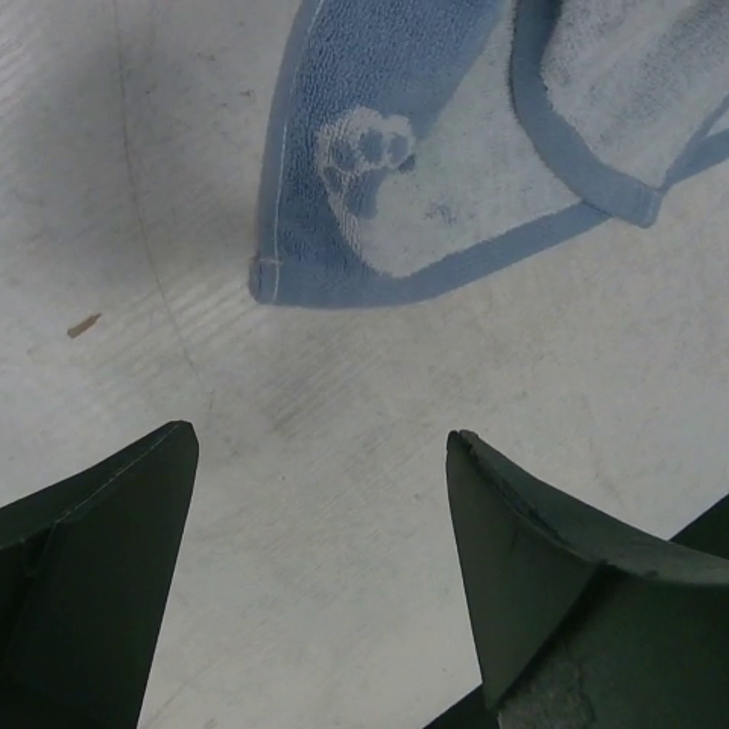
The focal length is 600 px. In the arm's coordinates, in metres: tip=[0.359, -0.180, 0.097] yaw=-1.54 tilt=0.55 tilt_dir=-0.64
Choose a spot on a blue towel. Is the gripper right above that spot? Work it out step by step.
Blue towel: pixel (421, 163)
Going straight down, the gripper lands at: (249, 326)
Gap right in the picture ≈ 0.065 m
Gap up in the picture ≈ 0.054 m
Picture right, in the arm's axes = (cos(yaw), sin(yaw)) = (cos(-1.54), sin(-1.54)) = (0.031, -1.000)
Picture up, in the arm's axes = (-sin(yaw), cos(yaw)) = (1.000, 0.031)
Move = gap right · picture right + gap up · picture up = 0.065 · (0.031, -1.000) + 0.054 · (1.000, 0.031) = (0.056, -0.063) m
Goal = tip + move = (0.359, -0.180) + (0.056, -0.063) = (0.415, -0.243) m
Length of the move = √(0.056² + (-0.063)²) = 0.084 m
Lined up (within 0.02 m)? 0.084 ≥ 0.02, so no
